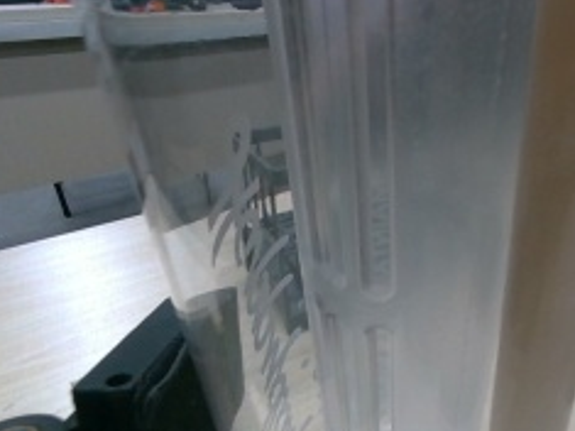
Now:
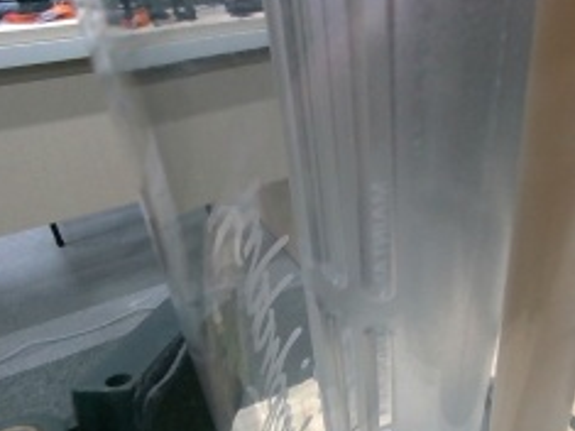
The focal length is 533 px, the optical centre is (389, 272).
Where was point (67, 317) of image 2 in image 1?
hidden
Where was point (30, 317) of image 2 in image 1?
hidden
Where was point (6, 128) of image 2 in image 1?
[39, 92]
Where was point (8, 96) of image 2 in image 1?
[43, 64]
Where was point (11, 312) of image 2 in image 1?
hidden
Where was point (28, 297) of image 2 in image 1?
hidden
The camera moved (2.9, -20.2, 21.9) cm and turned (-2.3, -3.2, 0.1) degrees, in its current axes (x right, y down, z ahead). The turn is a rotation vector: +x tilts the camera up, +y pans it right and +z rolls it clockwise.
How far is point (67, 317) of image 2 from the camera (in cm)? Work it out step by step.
Match in image 1: hidden, so can't triangulate
Depth: about 149.0 cm
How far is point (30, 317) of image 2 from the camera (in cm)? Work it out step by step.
Match in image 1: hidden, so can't triangulate
Depth: about 149.3 cm
